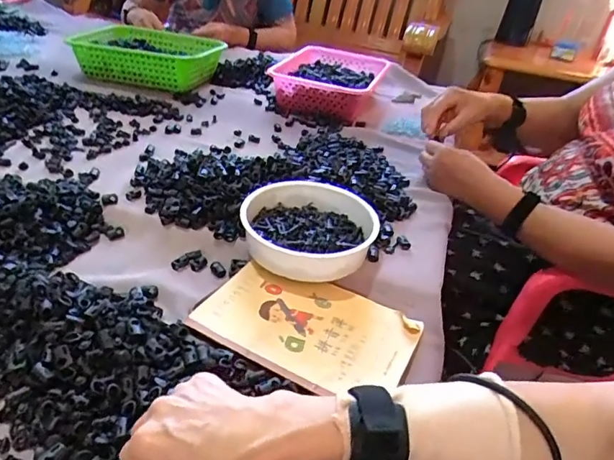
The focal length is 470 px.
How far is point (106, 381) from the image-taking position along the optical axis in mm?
384

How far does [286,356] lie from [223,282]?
134 mm

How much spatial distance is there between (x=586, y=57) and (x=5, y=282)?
276.2 centimetres

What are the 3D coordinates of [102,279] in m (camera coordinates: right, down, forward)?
(-0.232, 0.057, 0.525)

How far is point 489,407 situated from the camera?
29.6 centimetres

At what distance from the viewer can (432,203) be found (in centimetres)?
72.2

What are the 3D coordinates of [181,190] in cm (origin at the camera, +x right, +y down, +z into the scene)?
(-16.5, -5.3, 61.2)

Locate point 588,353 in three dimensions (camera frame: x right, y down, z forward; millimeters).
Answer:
(424, 187, 722)

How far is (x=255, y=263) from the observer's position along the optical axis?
0.543m

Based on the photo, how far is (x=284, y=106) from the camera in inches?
39.02

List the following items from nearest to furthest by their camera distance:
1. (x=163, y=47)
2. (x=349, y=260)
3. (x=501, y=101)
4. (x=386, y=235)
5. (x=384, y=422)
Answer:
(x=384, y=422)
(x=349, y=260)
(x=386, y=235)
(x=501, y=101)
(x=163, y=47)

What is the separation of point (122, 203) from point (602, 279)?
2.155 ft

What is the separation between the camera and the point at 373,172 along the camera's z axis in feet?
2.452

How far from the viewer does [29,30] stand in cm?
120.6

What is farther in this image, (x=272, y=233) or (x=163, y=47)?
(x=163, y=47)

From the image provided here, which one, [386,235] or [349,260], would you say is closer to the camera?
[349,260]

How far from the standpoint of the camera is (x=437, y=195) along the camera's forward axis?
743 mm

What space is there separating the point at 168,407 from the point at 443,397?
0.179 m

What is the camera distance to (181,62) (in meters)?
0.914

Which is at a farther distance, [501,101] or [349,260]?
[501,101]

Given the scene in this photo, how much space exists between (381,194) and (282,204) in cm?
15.3

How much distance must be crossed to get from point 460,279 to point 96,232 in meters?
0.561

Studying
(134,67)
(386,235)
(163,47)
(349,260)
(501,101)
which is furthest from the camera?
(163,47)
